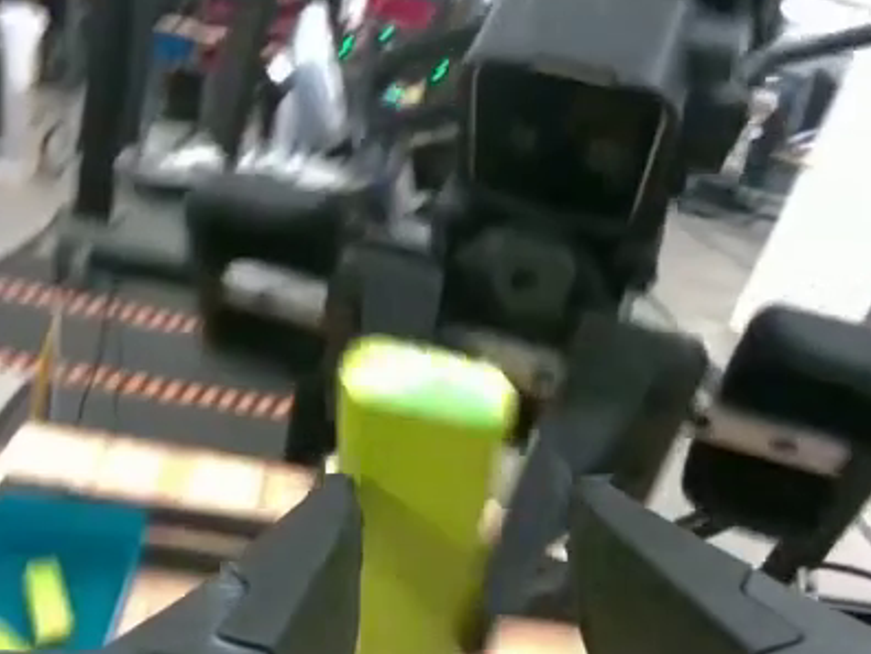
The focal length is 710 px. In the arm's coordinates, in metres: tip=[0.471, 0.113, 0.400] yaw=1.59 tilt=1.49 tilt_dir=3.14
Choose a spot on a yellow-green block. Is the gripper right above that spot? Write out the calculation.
Yellow-green block: at (427, 401)
Where the gripper would land: (467, 507)
Gap right in the picture ≈ -0.010 m
Gap up in the picture ≈ 0.002 m
Picture right, in the arm's axes = (cos(yaw), sin(yaw)) = (cos(1.59), sin(1.59)) = (-0.019, 1.000)
Picture up, in the arm's axes = (-sin(yaw), cos(yaw)) = (-1.000, -0.019)
Move = gap right × picture right + gap up × picture up = -0.010 × (-0.019, 1.000) + 0.002 × (-1.000, -0.019) = (-0.002, -0.010) m
New position = tip + move = (0.471, 0.113) + (-0.002, -0.010) = (0.469, 0.103) m
Distance to move = √((-0.002)² + (-0.010)²) = 0.010 m
Lined up (within 0.02 m)? 0.010 < 0.02, so yes
